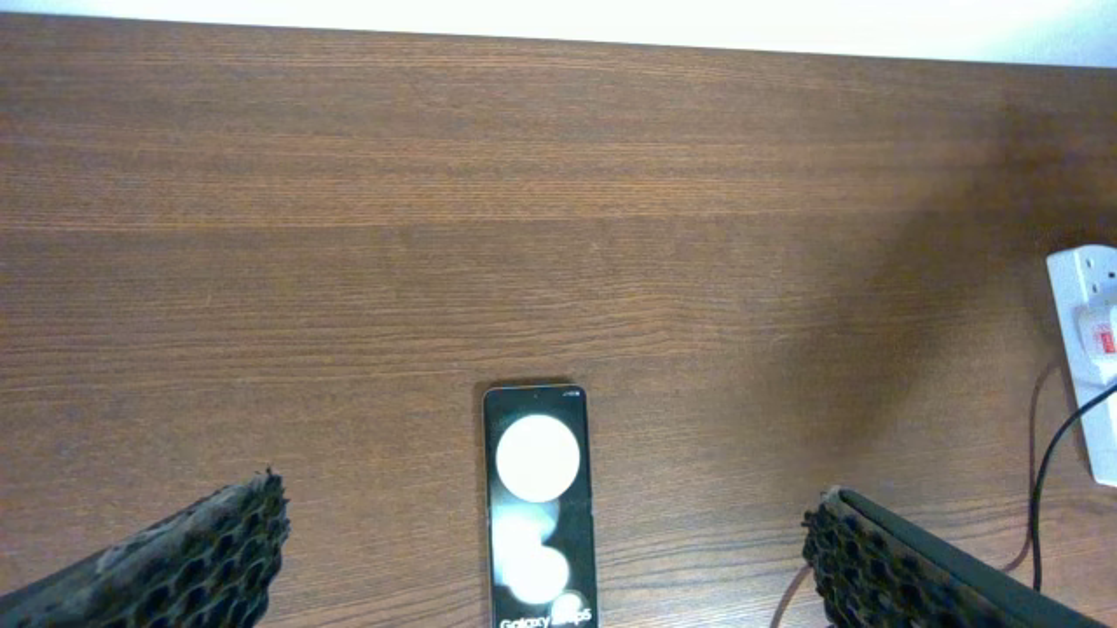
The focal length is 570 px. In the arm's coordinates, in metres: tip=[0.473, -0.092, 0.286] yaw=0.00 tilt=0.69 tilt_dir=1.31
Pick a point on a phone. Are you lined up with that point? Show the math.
Phone: at (536, 433)
Spot straight below the gripper: (465, 454)
Error right in the picture ≈ 0.047 m
Error up in the picture ≈ 0.015 m
Picture right, in the arm's axes = (cos(yaw), sin(yaw)) = (cos(0.00), sin(0.00)) = (1.000, 0.000)
Picture up, in the arm's axes = (-sin(yaw), cos(yaw)) = (0.000, 1.000)
Move = error right × picture right + error up × picture up = 0.047 × (1.000, 0.000) + 0.015 × (0.000, 1.000) = (0.047, 0.015) m
Goal = tip + move = (0.473, -0.092) + (0.047, 0.015) = (0.520, -0.077) m
Distance to move = √(0.047² + 0.015²) = 0.049 m
Lined up (within 0.02 m)? 0.049 ≥ 0.02, so no
